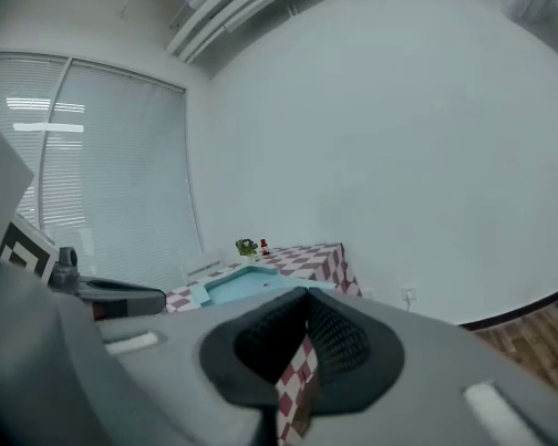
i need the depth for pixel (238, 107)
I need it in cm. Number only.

123.3

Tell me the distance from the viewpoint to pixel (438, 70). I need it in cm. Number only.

40.6

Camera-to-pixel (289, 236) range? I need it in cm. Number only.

114.6

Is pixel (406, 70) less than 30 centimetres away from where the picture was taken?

no

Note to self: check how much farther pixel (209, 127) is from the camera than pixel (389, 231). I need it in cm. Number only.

68.9

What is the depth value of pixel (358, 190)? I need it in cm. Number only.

82.8

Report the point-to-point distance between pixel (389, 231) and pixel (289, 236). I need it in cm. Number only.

63.5

